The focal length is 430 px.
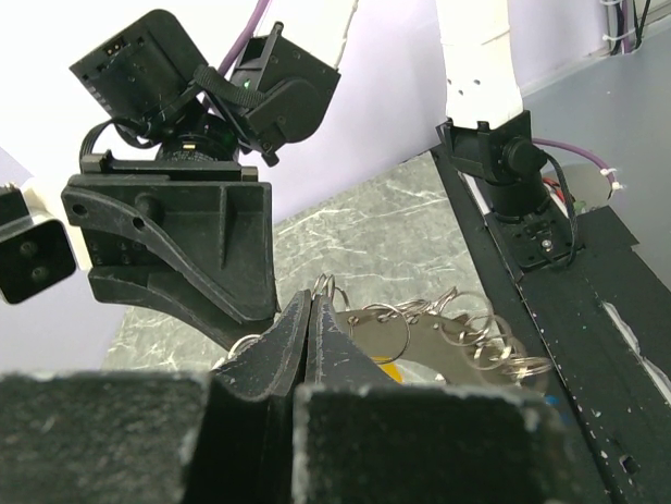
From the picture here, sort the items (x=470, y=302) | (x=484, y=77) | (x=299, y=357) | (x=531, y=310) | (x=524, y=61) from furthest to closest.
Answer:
(x=524, y=61), (x=470, y=302), (x=531, y=310), (x=484, y=77), (x=299, y=357)

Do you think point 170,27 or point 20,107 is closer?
point 170,27

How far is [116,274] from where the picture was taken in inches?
9.02

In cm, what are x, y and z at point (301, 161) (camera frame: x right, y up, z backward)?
(-6.4, 17.2, -81.2)

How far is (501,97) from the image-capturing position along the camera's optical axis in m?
0.415

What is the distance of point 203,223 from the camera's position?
0.212m

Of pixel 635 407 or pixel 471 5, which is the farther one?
pixel 471 5

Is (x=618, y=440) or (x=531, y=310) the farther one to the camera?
(x=531, y=310)

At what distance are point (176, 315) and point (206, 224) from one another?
0.050m

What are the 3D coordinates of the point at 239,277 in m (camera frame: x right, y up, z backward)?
(-0.042, -0.011, -0.188)

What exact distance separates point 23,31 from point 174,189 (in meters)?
0.675

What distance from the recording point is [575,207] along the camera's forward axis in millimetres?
502

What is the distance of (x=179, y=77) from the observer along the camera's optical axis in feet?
0.877

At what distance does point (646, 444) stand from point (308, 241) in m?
0.533

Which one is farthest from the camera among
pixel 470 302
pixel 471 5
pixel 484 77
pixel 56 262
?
pixel 470 302

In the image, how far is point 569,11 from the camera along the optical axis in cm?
65.9

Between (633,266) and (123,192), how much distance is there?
0.451 metres

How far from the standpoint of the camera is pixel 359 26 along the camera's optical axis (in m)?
0.666

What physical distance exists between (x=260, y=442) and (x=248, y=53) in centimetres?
31.5

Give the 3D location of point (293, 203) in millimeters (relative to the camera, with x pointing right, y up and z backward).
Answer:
(-87, 100, -872)

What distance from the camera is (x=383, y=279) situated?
585 millimetres

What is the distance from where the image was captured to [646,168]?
48.8 cm

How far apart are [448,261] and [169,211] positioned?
404mm
